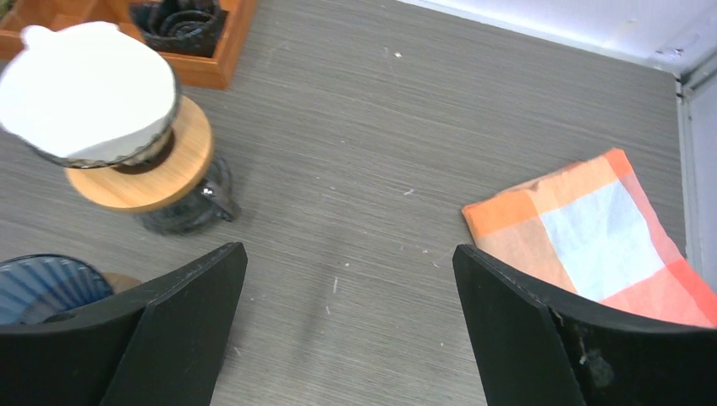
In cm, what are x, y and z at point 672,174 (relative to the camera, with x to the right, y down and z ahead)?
(40.6, -4.2, 46.0)

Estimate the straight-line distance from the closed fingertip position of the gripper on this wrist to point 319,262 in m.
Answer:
0.247

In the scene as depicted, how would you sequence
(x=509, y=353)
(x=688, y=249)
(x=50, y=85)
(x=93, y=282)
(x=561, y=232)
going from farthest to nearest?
(x=688, y=249) > (x=561, y=232) > (x=50, y=85) > (x=93, y=282) > (x=509, y=353)

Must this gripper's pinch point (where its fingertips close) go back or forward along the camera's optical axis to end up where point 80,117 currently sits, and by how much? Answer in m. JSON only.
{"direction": "forward", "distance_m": 0.082}

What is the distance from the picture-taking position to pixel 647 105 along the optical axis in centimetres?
50.2

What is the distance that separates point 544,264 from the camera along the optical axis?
378mm

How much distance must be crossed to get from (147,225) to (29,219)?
14.2cm

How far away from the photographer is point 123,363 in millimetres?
73

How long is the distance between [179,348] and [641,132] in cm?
59.5

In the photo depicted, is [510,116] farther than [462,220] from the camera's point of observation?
Yes

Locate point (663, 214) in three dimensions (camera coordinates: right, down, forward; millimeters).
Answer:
(375, 8, 438)

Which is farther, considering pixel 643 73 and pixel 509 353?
pixel 643 73

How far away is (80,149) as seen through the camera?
0.225 metres

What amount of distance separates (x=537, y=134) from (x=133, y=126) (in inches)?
17.71

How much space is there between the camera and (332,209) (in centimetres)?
41.4

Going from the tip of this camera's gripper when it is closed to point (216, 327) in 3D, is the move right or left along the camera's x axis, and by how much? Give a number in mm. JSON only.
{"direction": "left", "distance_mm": 42}

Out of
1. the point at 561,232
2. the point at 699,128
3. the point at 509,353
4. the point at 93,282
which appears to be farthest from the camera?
the point at 699,128

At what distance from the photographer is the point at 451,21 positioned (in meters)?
0.540

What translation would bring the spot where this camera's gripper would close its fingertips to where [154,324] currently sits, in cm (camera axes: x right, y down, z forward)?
(-4.3, 0.9, -6.6)

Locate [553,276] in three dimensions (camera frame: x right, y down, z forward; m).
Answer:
(0.205, 0.071, 0.374)

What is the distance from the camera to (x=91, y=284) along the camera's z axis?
18.8 centimetres

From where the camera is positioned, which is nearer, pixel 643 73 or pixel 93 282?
pixel 93 282

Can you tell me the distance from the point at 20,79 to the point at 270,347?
28.6 centimetres

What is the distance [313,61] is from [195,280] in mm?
448

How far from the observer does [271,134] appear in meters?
0.448

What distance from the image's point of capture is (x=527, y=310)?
88 millimetres

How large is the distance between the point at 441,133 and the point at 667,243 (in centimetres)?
26.9
